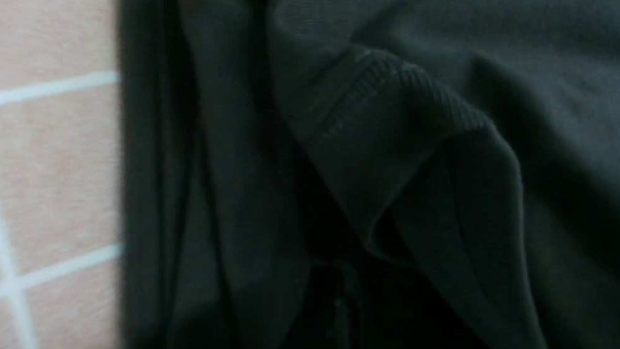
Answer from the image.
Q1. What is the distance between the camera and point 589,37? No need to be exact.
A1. 19 centimetres

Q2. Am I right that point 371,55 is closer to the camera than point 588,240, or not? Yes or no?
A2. yes

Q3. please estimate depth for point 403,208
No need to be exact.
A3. 13 centimetres

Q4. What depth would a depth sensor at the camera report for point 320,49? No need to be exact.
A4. 13 centimetres

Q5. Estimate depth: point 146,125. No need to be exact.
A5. 13 centimetres

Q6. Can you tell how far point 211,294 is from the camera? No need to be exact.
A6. 13 centimetres

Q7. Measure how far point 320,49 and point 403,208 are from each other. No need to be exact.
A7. 4 centimetres

